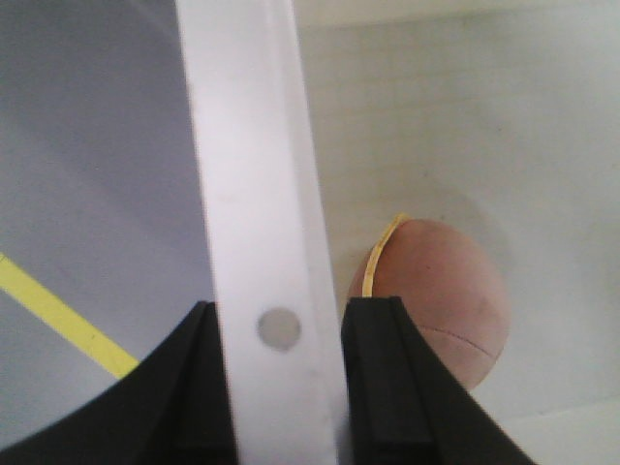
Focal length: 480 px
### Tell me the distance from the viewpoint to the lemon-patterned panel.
no lemon-patterned panel in this image

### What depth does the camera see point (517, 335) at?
30.6 cm

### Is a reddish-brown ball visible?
yes

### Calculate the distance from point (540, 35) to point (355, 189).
16.2 cm

